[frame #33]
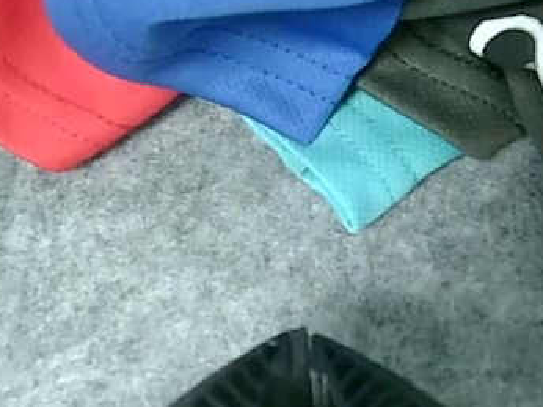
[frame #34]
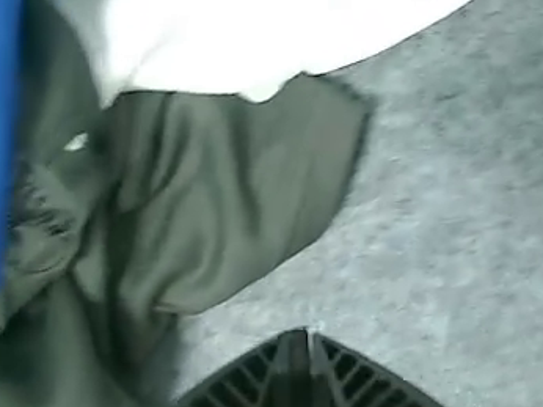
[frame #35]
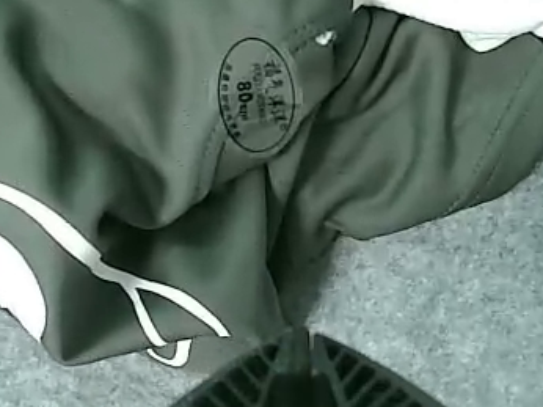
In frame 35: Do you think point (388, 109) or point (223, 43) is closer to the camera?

point (223, 43)

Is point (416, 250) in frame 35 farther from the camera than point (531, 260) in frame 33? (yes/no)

yes

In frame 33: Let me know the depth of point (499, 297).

roughly 150 millimetres

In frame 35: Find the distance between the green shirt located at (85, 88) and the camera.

roughly 201 millimetres

